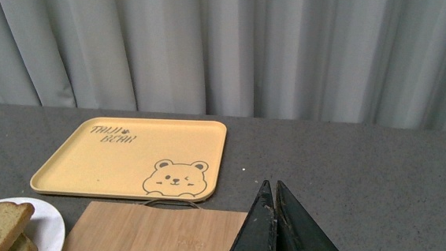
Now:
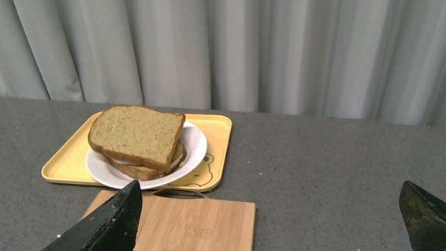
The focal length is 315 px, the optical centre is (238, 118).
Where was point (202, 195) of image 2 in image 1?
[196, 205]
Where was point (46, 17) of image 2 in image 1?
[36, 22]
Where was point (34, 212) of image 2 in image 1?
hidden
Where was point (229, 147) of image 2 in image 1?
[224, 153]
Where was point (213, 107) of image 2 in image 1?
[208, 112]
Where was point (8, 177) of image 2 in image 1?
out of view
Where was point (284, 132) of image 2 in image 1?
[280, 137]
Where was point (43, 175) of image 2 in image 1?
[32, 186]
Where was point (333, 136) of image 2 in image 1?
[330, 142]
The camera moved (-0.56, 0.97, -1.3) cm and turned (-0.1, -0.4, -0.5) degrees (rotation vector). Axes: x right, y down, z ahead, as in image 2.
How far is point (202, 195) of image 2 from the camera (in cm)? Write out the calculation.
Same point in image 1: (196, 205)
Lens distortion: small
With the camera's turn undone = (196, 205) rotated by (0.1, 0.4, 0.5) degrees = (198, 204)
Disparity in y = 204 − 195 = 9 px, too small to triangulate
Depth by eye ≈ 48.3 cm
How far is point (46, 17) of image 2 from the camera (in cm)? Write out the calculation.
Same point in image 1: (36, 22)
Lens distortion: small
With the camera's turn undone = (36, 22) rotated by (0.1, 0.4, 0.5) degrees = (40, 20)
Disparity in x = 40 − 46 = -6 px, too small to triangulate
Depth by eye ≈ 64.2 cm
